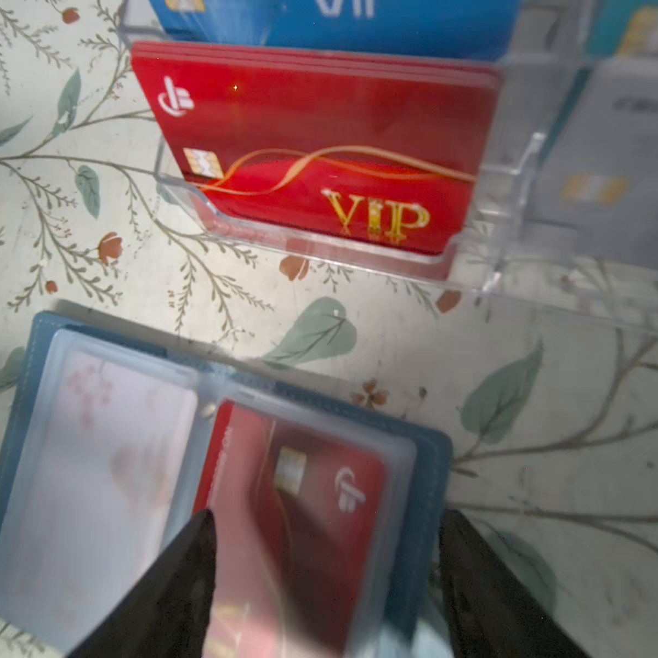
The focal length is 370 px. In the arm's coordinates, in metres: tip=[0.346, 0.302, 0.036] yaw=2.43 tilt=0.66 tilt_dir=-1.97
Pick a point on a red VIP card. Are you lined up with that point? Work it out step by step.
Red VIP card: pixel (312, 484)
Where the gripper would land if it went straight down: (334, 518)
Offset right in the picture: about -0.007 m
Offset up in the picture: about 0.008 m
Picture right, in the arm's axes = (cos(yaw), sin(yaw)) = (cos(2.43), sin(2.43)) = (-0.757, 0.653)
Picture up, in the arm's axes = (-sin(yaw), cos(yaw)) = (-0.653, -0.757)
Move = offset right * picture right + offset up * picture up = -0.007 * (-0.757, 0.653) + 0.008 * (-0.653, -0.757) = (0.000, -0.011) m
New position = tip + move = (0.346, 0.302) + (0.000, -0.011) = (0.346, 0.291) m
Length of the move = sqrt(0.000^2 + (-0.011)^2) = 0.011 m
Lined up (within 0.02 m)? 0.011 < 0.02, so yes
